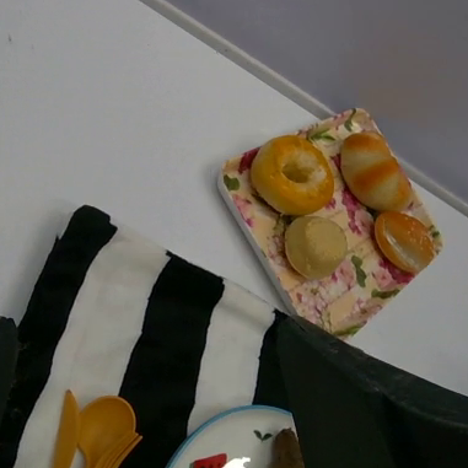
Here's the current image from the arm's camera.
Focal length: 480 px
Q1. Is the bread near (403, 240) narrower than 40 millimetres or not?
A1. No.

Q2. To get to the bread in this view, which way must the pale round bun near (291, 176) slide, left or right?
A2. Right.

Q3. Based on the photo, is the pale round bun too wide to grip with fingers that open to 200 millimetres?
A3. No.

